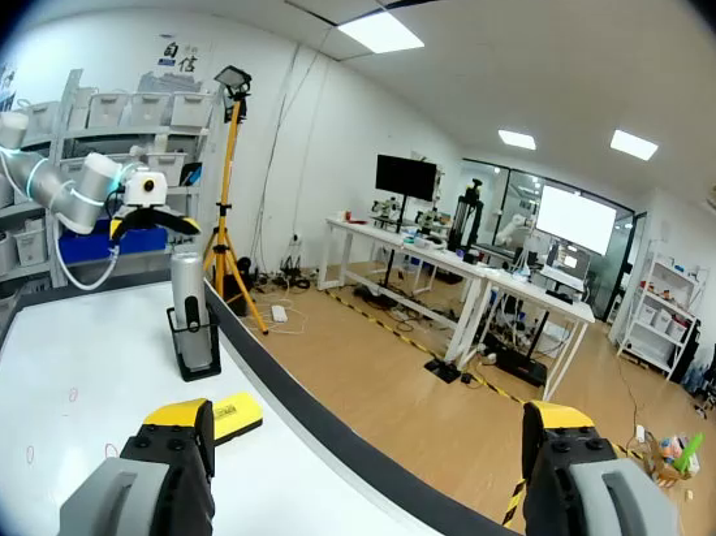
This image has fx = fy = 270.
<question>How far away does point column 538, row 142 sit from the point where this was shot?
(A) 192 centimeters (B) 348 centimeters (C) 630 centimeters (D) 1141 centimeters</question>
<answer>(B)</answer>
<question>Which is more close to camera, the probe at column 189, row 288 or point column 300, row 455?
(A) the probe at column 189, row 288 (B) point column 300, row 455</question>
<answer>(B)</answer>
<question>Guess how far point column 513, row 193 is from the lens.
(A) 485 centimeters (B) 1195 centimeters (C) 761 centimeters (D) 1877 centimeters</question>
<answer>(A)</answer>
<question>What's the depth of point column 175, row 396 in this frame?
(A) 49 centimeters (B) 31 centimeters (C) 19 centimeters (D) 12 centimeters</question>
<answer>(B)</answer>
<question>the depth at point column 285, row 61?
(A) 128 centimeters (B) 75 centimeters (C) 217 centimeters</question>
<answer>(C)</answer>
<question>If you stretched a string from point column 513, row 193 straight to the probe at column 189, row 288, how long would it be?
(A) 588 centimeters (B) 297 centimeters</question>
<answer>(A)</answer>
<question>Estimate the distance that separates point column 285, row 61 and point column 175, row 396.
(A) 427 centimeters (B) 301 centimeters</question>
<answer>(B)</answer>
